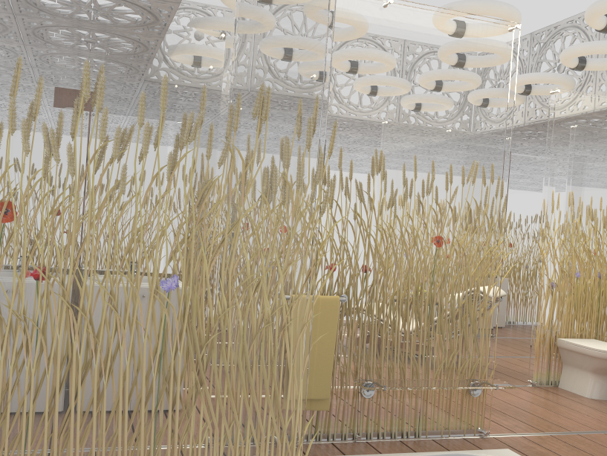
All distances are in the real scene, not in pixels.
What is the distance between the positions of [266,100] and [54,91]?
0.71 meters

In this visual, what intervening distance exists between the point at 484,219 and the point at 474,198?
0.49ft

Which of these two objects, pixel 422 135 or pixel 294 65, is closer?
pixel 294 65

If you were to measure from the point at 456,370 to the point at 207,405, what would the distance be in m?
2.19

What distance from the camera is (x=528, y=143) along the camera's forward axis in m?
10.1

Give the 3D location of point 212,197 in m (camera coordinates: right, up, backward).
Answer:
(-0.32, 0.11, -2.29)

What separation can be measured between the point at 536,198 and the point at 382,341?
23.4 ft

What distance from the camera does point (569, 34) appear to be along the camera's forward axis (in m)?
8.01

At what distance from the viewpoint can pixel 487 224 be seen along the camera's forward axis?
4.11m

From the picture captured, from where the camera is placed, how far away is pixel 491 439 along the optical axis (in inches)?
162

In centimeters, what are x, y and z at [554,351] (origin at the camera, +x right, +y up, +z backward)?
(221, -109, -581)

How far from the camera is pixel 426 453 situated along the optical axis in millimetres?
3734

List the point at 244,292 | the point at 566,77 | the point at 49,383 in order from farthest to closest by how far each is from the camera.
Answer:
the point at 566,77 > the point at 244,292 > the point at 49,383

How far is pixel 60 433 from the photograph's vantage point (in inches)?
84.4

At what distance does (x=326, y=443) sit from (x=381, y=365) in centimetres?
55

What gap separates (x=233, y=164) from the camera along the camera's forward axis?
2.31 m

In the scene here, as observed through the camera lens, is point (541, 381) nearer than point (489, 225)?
No

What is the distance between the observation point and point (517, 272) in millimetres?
10124

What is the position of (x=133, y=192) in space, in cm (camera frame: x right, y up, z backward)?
(-57, 12, -220)

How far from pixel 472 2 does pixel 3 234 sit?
420cm

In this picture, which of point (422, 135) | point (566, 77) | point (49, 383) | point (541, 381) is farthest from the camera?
point (566, 77)

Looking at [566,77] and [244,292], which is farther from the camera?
[566,77]

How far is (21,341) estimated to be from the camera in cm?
210
